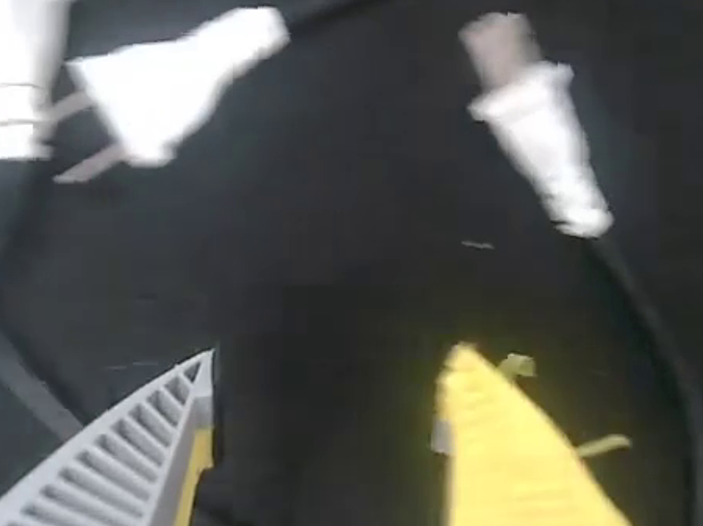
Compute the depth of point 246,175 in camera coordinates. Roughly is fine.
16 cm
Distance, point 242,17 to point 30,97? Roughly is fine.
5 cm
I'm wondering how far point 53,14 is from point 297,113. Roughly is fine.
6 cm
Tell me the distance from the viewpoint to point 297,113. Roughly is fine.
16 cm
